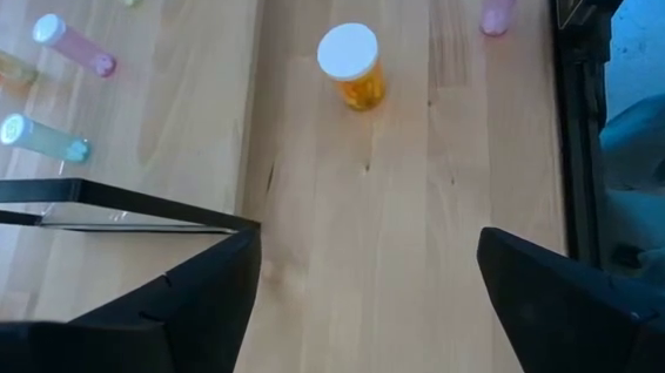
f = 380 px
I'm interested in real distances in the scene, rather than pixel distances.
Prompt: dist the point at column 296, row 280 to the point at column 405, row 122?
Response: approx. 0.162m

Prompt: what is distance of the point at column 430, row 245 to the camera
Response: approx. 0.294m

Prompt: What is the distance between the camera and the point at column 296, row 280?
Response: approx. 0.315m

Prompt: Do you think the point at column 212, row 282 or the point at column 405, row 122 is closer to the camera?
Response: the point at column 212, row 282

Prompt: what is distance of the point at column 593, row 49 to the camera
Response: approx. 0.267m

